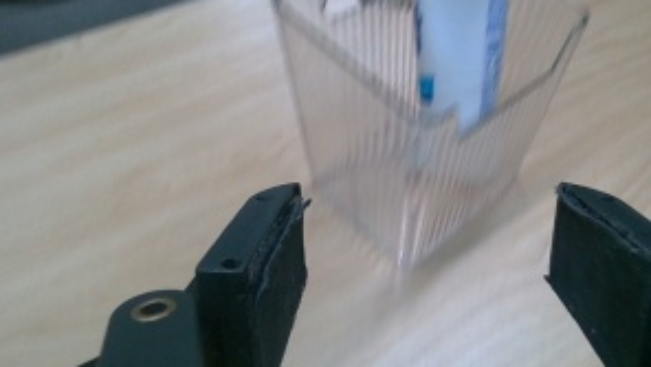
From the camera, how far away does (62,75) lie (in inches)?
14.27

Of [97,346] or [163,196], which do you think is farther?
[163,196]

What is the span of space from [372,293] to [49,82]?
27.8 cm

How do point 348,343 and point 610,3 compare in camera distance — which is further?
point 610,3

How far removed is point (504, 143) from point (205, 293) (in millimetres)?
187

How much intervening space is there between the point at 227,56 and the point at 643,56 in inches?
12.67

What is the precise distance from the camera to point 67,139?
31.9 cm

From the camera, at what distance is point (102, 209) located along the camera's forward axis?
0.28m

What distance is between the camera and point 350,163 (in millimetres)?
229

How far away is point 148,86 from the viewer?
351 millimetres

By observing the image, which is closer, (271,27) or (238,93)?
(238,93)

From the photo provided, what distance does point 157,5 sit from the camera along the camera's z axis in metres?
1.67

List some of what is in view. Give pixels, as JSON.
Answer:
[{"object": "clear ribbed square cup", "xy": [429, 141]}]

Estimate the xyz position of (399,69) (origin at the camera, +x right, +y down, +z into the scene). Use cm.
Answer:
(4.2, -6.4, 26.8)

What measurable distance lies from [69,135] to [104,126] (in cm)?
2.1

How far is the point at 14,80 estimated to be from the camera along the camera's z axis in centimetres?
36.2

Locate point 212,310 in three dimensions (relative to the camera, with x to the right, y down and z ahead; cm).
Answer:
(-1.6, 1.8, 7.0)

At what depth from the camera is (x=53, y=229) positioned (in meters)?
0.27
